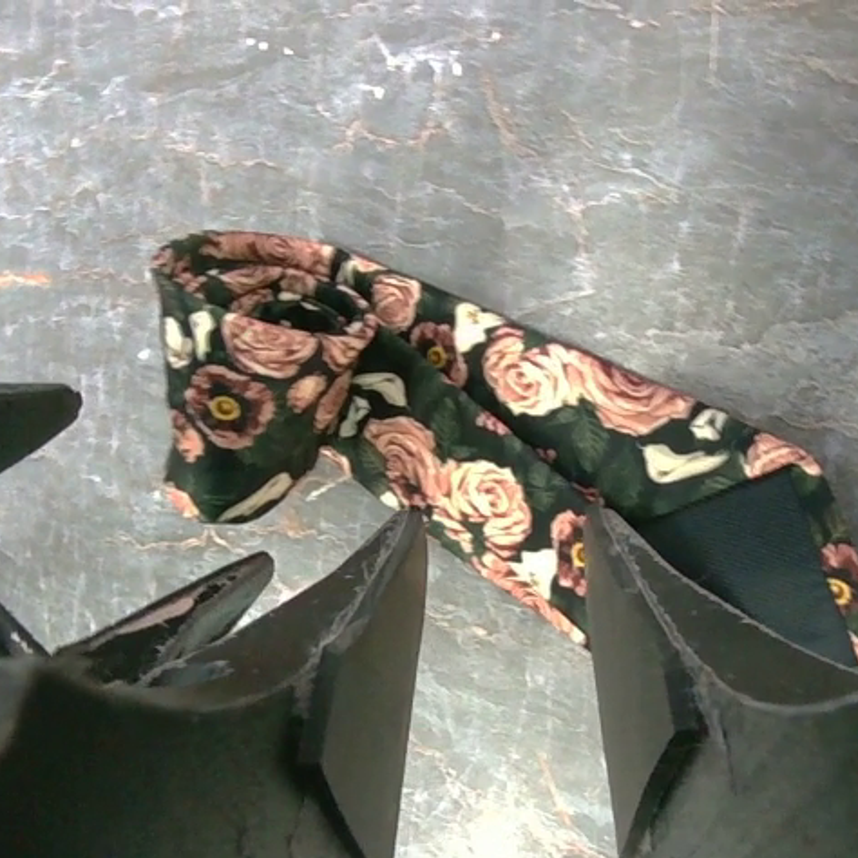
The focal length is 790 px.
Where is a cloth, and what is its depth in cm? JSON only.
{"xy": [332, 361], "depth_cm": 21.7}
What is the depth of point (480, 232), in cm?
23.9
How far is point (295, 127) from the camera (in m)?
0.276
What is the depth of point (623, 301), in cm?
21.6
